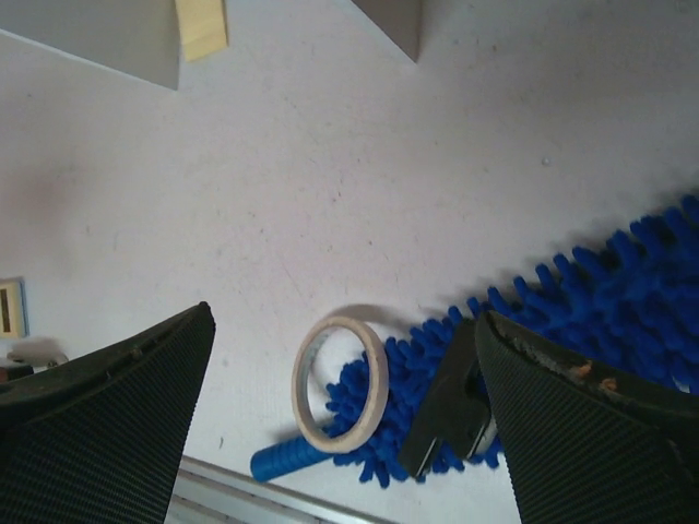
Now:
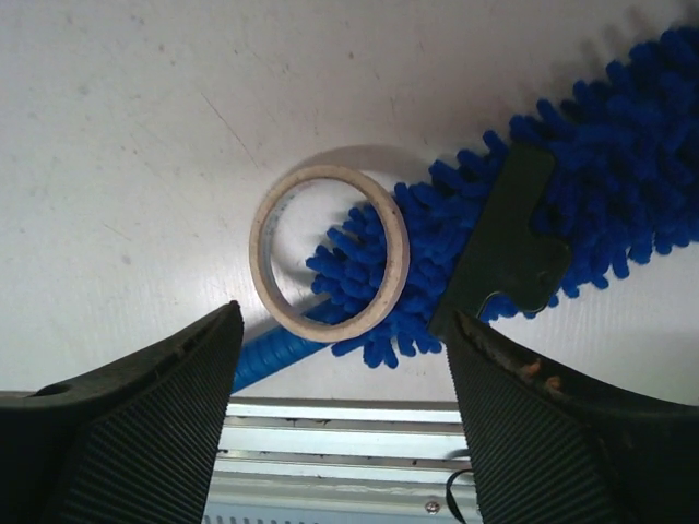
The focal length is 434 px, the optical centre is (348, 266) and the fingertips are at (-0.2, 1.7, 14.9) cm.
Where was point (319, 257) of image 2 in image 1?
[337, 383]
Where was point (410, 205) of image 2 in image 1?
[393, 355]
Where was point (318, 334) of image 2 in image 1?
[319, 443]
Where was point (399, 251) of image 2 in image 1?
[375, 390]
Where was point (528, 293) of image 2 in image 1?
[460, 443]
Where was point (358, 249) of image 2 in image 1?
[351, 383]
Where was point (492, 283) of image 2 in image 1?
[439, 428]
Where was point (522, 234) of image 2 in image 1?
[460, 392]
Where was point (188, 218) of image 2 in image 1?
[263, 341]
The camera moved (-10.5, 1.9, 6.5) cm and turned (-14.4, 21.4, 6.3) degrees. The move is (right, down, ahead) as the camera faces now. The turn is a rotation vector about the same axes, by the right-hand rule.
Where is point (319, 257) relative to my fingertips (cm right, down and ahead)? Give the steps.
In image 1: (337, 383)
Lens distortion: small
Without the rotation = (337, 383) rotated by (14.4, -21.4, -6.3) degrees = (176, 285)
Disparity in x = 176 - 319 = -143 px
Pixels from centre = 176 - 348 = -172 px
Depth = (focal length * move right - pixels from centre * move ahead) / disparity = (434 * (-10.5) - (-172) * 6.5) / (-143) = (-4557 - (-1118)) / (-143) = -3439 / (-143) = 24.0 cm
Right of the camera = (x - centre x) * depth / focal length = (319 - 348) * 24.0 / 434 = -1.6 cm
Down from the camera = (y - centre y) * depth / focal length = (257 - 266) * 24.0 / 434 = -0.5 cm
From the fingertips = (right, down, depth) - fingertips = (-1.6, -0.5, 24.0) - (-0.2, 1.7, 14.9) = (-1.4, -2.2, 9.1) cm
Between the fingers? no
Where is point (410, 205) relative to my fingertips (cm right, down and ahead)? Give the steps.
In image 1: (393, 355)
Lens distortion: small
Without the rotation = (393, 355) rotated by (14.4, -21.4, -6.3) degrees = (232, 248)
Disparity in x = 232 - 410 = -178 px
Pixels from centre = 232 - 348 = -116 px
Depth = (focal length * move right - pixels from centre * move ahead) / disparity = (434 * (-10.5) - (-116) * 6.5) / (-178) = (-4557 - (-754)) / (-178) = -3803 / (-178) = 21.4 cm
Right of the camera = (x - centre x) * depth / focal length = (410 - 348) * 21.4 / 434 = 3.1 cm
Down from the camera = (y - centre y) * depth / focal length = (205 - 266) * 21.4 / 434 = -3.0 cm
From the fingertips = (right, down, depth) - fingertips = (3.1, -3.0, 21.4) - (-0.2, 1.7, 14.9) = (3.3, -4.7, 6.5) cm
Between the fingers? no
